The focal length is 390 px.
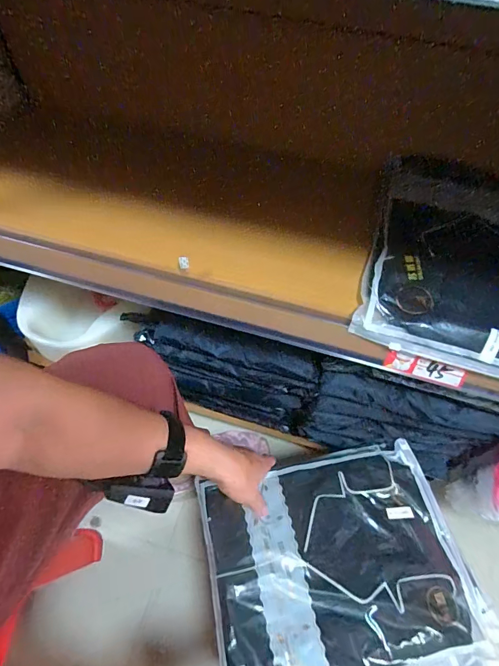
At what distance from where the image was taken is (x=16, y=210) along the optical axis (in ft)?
1.900

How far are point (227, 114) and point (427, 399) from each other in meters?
0.435

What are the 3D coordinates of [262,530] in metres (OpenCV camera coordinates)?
(0.018, 0.257, 0.531)

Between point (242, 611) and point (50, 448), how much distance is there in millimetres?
306

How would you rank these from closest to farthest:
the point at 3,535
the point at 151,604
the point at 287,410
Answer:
1. the point at 3,535
2. the point at 287,410
3. the point at 151,604

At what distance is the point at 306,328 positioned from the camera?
1.525 ft

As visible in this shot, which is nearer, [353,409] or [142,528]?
[353,409]

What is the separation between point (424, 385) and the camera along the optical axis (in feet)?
1.615

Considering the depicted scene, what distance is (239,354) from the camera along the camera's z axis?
0.573 metres

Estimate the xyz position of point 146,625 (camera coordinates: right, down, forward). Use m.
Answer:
(-0.181, 0.512, 0.730)

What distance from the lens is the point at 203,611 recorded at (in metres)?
0.732

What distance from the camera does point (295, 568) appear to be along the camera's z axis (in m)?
0.507

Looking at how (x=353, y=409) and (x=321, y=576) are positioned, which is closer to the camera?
(x=321, y=576)

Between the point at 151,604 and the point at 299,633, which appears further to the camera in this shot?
the point at 151,604

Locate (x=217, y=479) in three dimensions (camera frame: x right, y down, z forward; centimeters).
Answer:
(-3.5, 16.0, 44.3)

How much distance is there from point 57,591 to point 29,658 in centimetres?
9.4

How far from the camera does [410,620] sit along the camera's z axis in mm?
493

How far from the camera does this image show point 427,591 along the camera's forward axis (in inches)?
20.15

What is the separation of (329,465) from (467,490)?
0.858 ft

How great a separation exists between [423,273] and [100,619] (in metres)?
0.797

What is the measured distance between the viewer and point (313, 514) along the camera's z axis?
550 mm

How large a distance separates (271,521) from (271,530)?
0.012 metres

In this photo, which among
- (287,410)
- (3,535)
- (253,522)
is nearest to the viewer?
(3,535)
